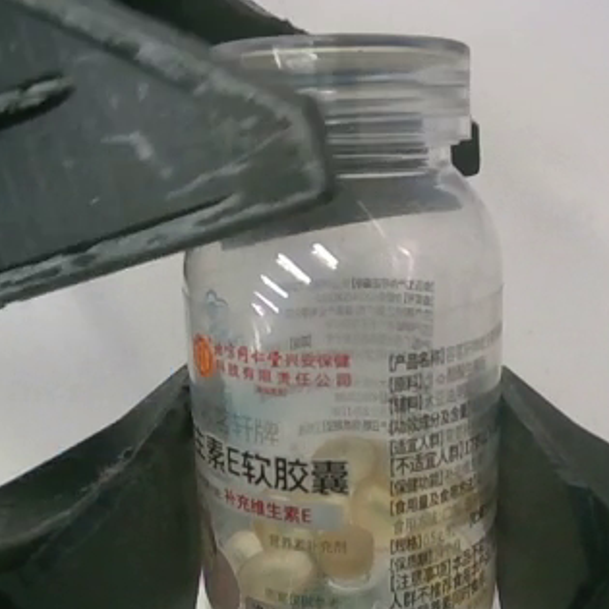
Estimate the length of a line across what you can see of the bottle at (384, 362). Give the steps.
Actual size ≈ 4.7 cm
Edges: (190, 362), (499, 362)
Apparent size = 499 - 190 = 309 px
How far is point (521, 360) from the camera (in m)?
0.392
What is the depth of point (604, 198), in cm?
43.2
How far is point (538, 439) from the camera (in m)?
0.102
